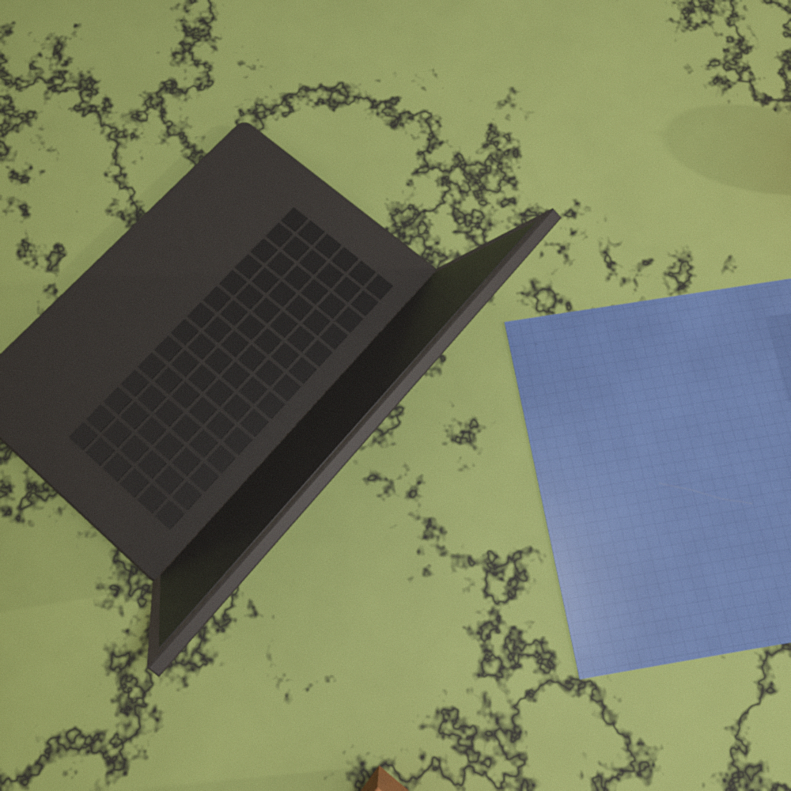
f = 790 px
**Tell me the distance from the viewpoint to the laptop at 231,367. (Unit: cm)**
I'd estimate 63.7 cm.

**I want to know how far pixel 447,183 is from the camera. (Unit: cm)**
Looks like 69.6 cm.

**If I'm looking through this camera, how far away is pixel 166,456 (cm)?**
Estimated at 61.7 cm.

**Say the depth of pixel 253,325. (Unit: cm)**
64.6 cm or so.

